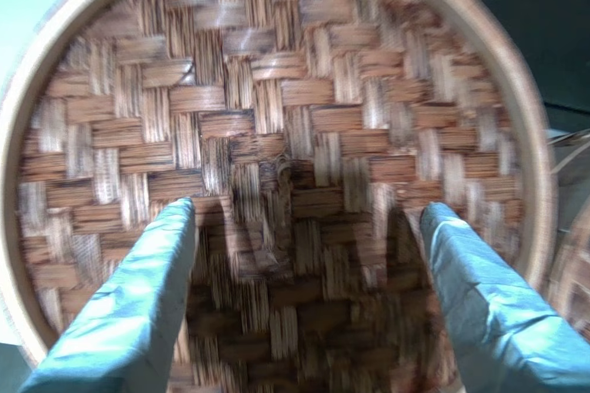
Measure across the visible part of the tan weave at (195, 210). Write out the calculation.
Physical span ≈ 24.5 cm
Edges: (18, 210), (521, 210)
Span in the image = 521 − 18 = 503 px
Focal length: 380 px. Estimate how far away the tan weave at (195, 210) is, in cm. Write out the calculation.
Distance from the camera = focal length × physical span / span in the image = 380 × 24.5 / 503 = 18.5 cm
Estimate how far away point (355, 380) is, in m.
0.18
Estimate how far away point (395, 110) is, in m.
0.18
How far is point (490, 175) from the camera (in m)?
0.19
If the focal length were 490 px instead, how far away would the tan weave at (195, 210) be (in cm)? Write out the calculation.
Distance from the camera = focal length × physical span / span in the image = 490 × 24.5 / 503 = 23.9 cm
